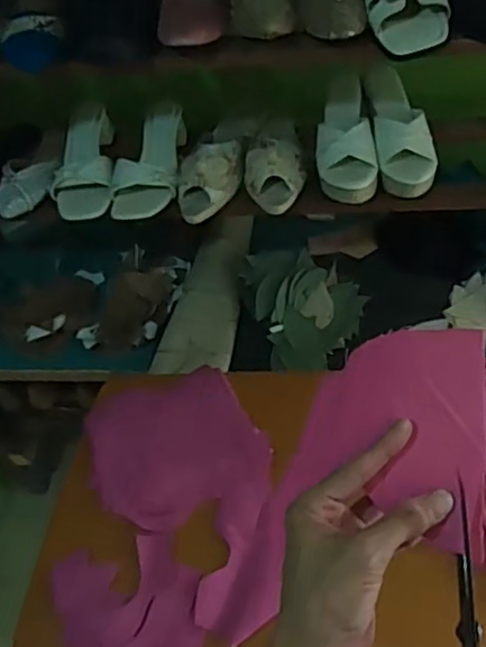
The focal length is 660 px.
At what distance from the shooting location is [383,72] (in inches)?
37.38

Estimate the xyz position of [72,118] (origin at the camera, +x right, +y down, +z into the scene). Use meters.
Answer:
(-0.270, -0.327, 1.072)

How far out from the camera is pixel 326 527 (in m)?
0.389

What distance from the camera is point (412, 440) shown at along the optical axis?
0.419m

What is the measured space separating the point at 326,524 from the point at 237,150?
0.673m

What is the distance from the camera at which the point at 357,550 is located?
0.371m

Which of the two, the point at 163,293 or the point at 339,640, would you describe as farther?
the point at 163,293

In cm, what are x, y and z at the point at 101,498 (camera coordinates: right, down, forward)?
(-17.9, 22.4, 85.4)

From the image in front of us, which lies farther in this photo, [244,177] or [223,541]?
[244,177]

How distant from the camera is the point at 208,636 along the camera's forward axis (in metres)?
0.737

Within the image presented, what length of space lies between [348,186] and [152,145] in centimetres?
32.1

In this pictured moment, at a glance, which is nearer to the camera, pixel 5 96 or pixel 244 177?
pixel 244 177

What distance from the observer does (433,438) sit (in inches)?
16.33

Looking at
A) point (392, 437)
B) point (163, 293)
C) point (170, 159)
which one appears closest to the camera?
point (392, 437)

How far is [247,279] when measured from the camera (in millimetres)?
1086

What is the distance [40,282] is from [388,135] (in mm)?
699

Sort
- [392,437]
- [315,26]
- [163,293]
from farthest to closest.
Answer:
[163,293] > [315,26] > [392,437]

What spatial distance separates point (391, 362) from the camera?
453 mm

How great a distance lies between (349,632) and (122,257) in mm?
938

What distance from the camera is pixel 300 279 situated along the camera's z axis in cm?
108.7

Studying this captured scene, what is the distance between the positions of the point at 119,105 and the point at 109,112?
19mm

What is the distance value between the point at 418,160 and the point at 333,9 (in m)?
0.250

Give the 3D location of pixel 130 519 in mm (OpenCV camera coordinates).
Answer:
(-139, 245, 830)
